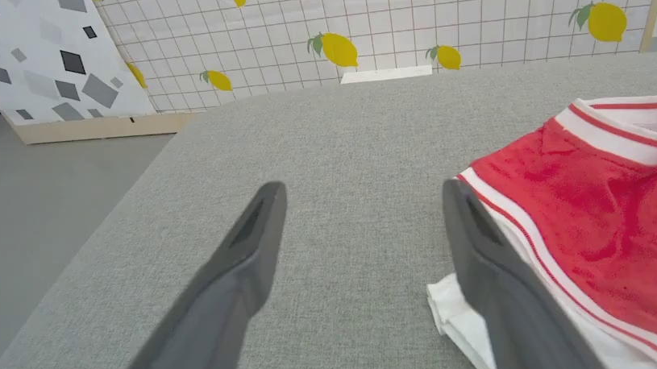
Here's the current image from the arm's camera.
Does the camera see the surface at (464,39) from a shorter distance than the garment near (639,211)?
No.

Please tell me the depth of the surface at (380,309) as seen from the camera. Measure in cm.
22.5cm.

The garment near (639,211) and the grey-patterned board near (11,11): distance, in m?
1.375m.

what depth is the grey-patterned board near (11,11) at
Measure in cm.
101.9cm.

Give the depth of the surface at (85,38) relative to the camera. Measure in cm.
103.9cm.

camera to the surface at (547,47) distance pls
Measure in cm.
85.2cm.

